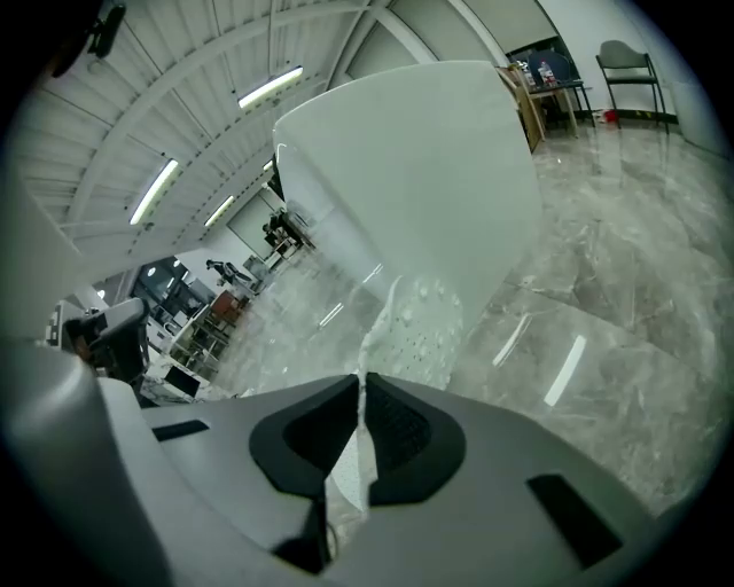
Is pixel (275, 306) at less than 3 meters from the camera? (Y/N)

Y

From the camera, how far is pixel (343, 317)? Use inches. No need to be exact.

Around 35 inches

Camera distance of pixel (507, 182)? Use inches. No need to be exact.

Around 13 inches

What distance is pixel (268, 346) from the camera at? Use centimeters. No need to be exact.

Around 134 centimeters

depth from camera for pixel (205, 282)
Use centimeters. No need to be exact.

Around 445 centimeters

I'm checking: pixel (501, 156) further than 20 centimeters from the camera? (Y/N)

Y

